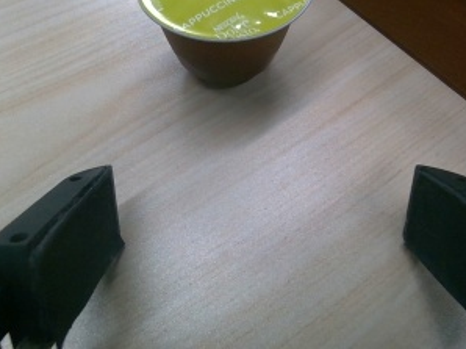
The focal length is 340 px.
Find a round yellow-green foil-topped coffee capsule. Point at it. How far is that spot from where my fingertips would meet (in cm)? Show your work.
Where the fingertips would meet: at (255, 183), depth ≈ 11.4 cm
Round yellow-green foil-topped coffee capsule: at (211, 7), depth ≈ 9.6 cm
Ahead = object depth - fingertip depth = 9.6 - 11.4 = -1.8 cm
Right of the fingertips ≈ -1.4 cm
Down from the fingertips ≈ -5.1 cm
Total distance = sqrt(ahead^2 + right^2 + down^2) = sqrt((-1.8)^2 + (-1.4)^2 + (-5.1)^2) = 5.6 cm
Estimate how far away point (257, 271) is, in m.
0.098
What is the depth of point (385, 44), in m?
0.139
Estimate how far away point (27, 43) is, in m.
0.141
